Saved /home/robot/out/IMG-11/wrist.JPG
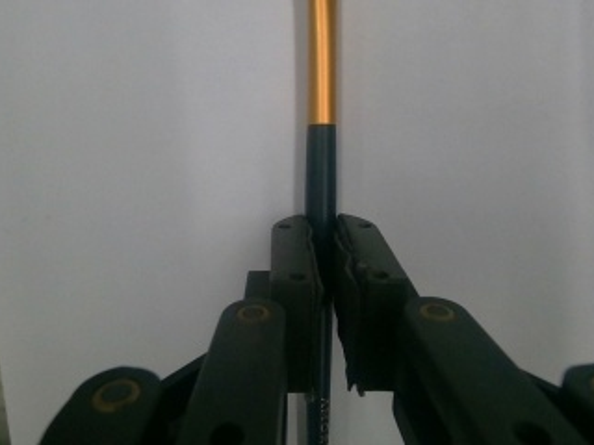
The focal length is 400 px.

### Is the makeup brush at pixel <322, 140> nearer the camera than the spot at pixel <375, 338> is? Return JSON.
{"answer": false}

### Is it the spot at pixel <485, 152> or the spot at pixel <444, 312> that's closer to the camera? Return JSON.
{"answer": "spot at pixel <444, 312>"}

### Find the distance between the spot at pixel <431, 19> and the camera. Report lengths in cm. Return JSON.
{"answer_cm": 10.7}

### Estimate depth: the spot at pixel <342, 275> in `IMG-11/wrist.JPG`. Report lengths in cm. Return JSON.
{"answer_cm": 8.0}

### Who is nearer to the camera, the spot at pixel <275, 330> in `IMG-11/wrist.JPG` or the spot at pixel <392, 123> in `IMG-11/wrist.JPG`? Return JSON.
{"answer": "spot at pixel <275, 330> in `IMG-11/wrist.JPG`"}

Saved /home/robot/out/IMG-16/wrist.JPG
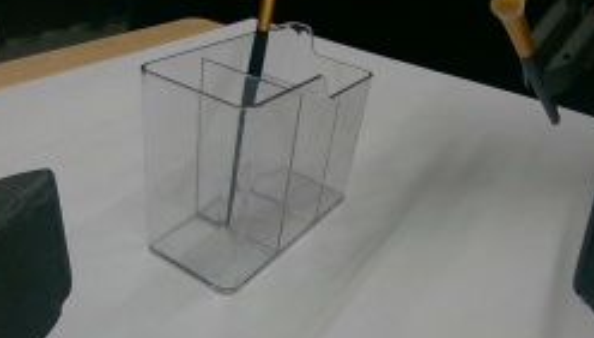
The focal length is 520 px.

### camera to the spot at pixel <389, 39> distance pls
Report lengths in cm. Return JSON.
{"answer_cm": 92.4}

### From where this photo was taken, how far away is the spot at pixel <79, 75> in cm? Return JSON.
{"answer_cm": 47.7}

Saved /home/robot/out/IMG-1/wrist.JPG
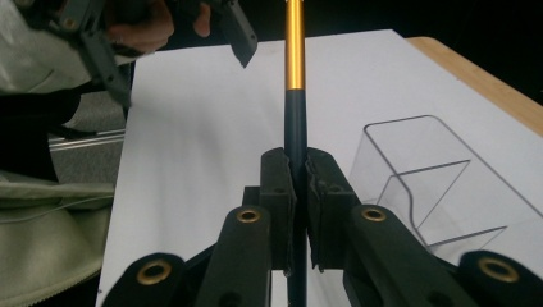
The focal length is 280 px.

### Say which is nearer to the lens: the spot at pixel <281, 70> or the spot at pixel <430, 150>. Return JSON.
{"answer": "spot at pixel <430, 150>"}

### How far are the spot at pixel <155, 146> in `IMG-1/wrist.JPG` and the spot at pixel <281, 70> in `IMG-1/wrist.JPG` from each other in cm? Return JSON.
{"answer_cm": 23.1}

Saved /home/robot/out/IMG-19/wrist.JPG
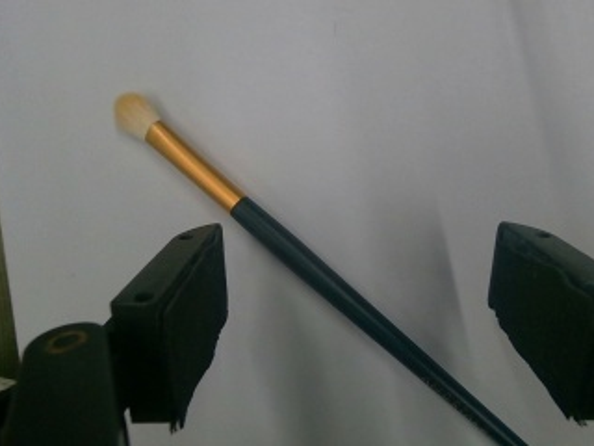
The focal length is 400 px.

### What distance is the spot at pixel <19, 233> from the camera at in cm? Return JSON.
{"answer_cm": 12.9}

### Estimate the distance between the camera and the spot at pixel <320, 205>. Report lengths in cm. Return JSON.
{"answer_cm": 12.2}

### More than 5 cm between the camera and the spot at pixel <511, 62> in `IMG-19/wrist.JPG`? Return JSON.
{"answer": true}

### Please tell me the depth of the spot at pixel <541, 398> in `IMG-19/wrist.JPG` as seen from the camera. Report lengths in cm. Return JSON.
{"answer_cm": 11.4}

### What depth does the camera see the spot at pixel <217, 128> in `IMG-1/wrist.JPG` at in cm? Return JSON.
{"answer_cm": 34.6}

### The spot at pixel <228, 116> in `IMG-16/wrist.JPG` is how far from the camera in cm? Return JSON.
{"answer_cm": 21.4}

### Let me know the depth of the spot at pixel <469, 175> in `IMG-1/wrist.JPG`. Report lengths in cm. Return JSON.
{"answer_cm": 18.3}

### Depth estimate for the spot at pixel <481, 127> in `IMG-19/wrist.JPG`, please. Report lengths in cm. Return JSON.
{"answer_cm": 11.9}

